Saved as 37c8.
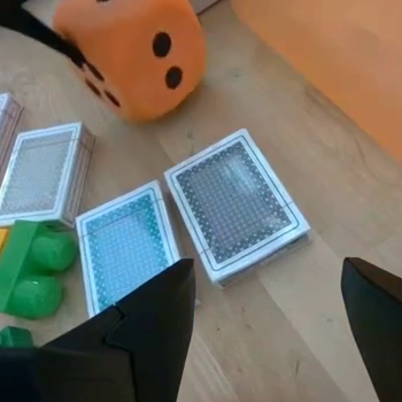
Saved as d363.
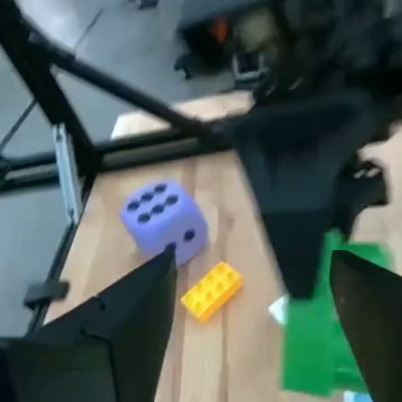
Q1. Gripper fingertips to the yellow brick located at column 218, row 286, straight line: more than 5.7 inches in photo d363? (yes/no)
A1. yes

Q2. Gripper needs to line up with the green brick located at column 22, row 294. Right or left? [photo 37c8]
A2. left

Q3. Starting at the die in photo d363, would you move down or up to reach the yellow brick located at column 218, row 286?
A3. down

